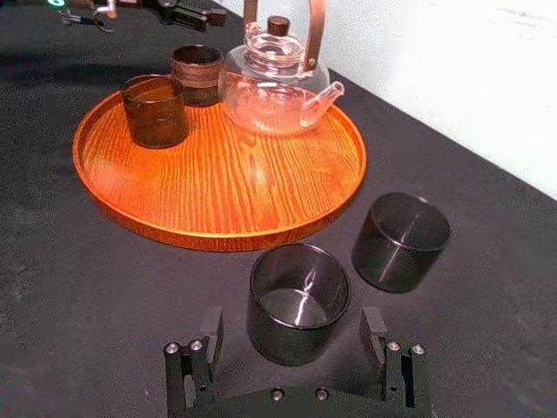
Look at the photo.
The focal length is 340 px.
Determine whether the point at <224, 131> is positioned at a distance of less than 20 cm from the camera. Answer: no
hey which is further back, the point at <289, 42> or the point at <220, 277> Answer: the point at <289, 42>
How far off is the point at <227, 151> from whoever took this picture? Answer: roughly 40.2 cm
